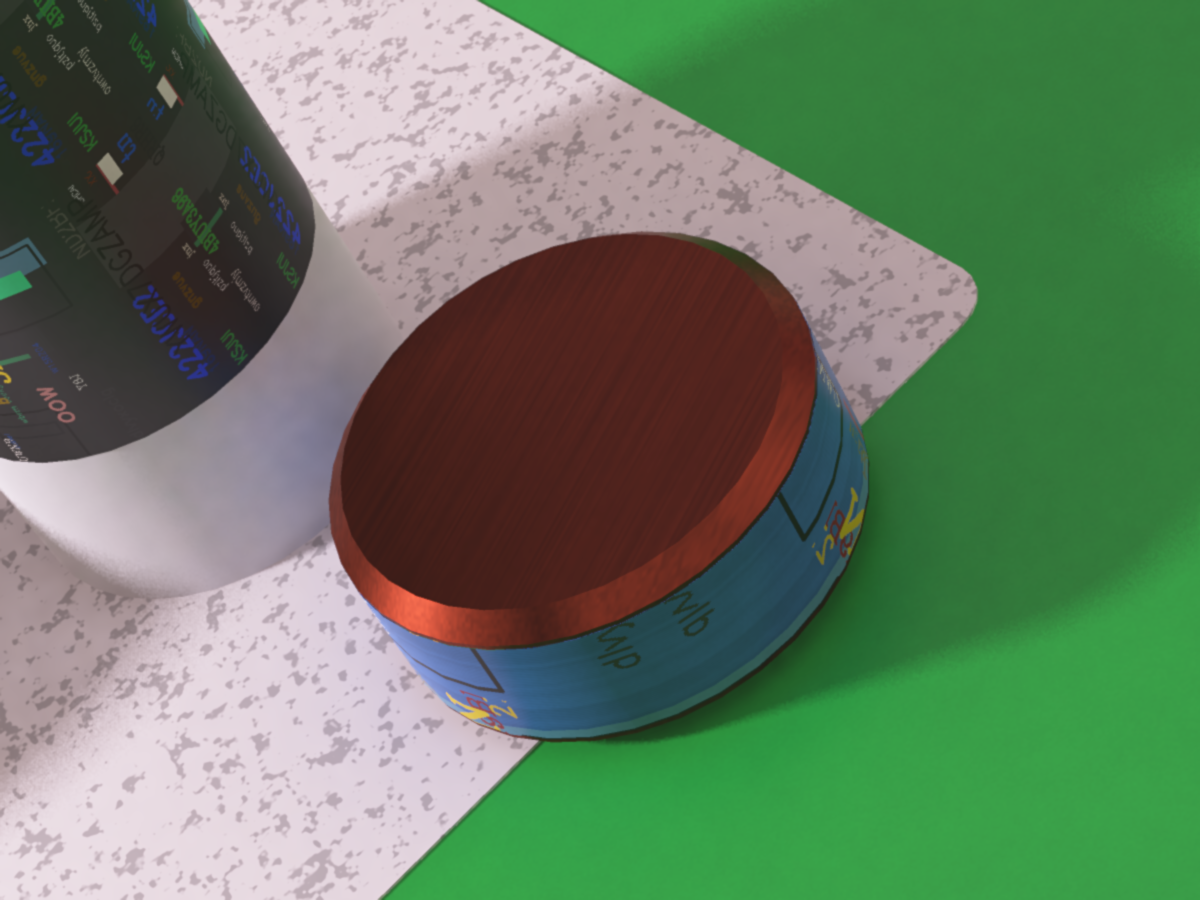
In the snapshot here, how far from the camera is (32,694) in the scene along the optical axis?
61.6 centimetres

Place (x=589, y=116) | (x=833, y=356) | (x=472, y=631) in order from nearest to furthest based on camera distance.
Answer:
1. (x=472, y=631)
2. (x=833, y=356)
3. (x=589, y=116)

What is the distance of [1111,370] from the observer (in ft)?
1.864

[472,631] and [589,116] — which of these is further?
[589,116]

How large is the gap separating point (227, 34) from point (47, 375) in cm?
16.2

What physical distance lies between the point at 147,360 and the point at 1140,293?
165 millimetres

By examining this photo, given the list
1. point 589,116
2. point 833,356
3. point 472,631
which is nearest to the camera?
point 472,631

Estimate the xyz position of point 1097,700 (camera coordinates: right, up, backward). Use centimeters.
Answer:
(7.6, -3.8, -52.8)

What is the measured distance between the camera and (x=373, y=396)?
0.578 m

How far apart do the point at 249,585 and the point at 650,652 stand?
4.01 inches

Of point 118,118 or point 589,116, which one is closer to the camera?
point 118,118

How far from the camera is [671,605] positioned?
0.533 m

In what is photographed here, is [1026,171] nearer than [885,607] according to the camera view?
No

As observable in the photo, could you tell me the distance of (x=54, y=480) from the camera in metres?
0.596

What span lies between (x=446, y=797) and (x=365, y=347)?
0.299ft

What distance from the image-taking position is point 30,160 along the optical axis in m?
0.544

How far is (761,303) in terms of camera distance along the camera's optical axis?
557mm

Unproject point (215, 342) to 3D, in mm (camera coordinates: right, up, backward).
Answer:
(-64, 18, -581)

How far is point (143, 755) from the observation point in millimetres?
596

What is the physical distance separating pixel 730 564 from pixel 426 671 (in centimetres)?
5.8

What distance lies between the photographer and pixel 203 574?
0.612 meters

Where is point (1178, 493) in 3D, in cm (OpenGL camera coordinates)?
(9.1, -0.7, -54.7)

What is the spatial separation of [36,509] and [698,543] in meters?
0.137
